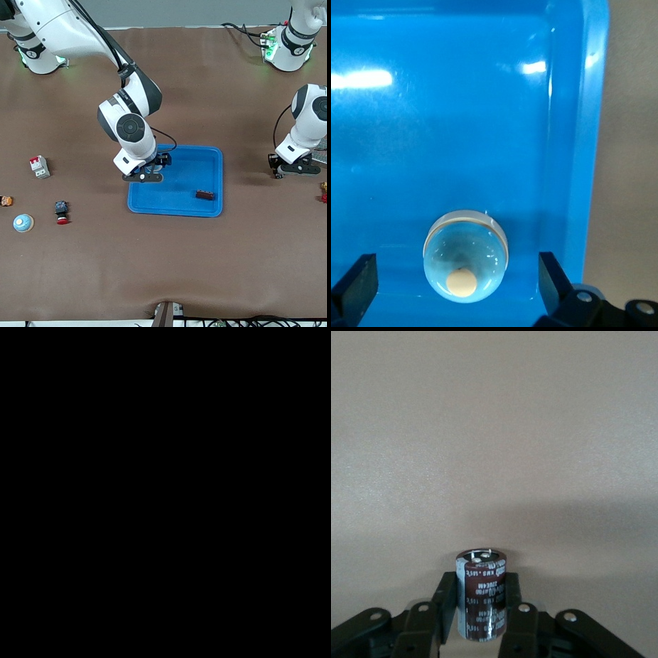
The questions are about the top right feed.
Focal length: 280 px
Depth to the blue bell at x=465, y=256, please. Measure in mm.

178 millimeters

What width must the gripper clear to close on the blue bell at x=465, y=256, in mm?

60 millimeters

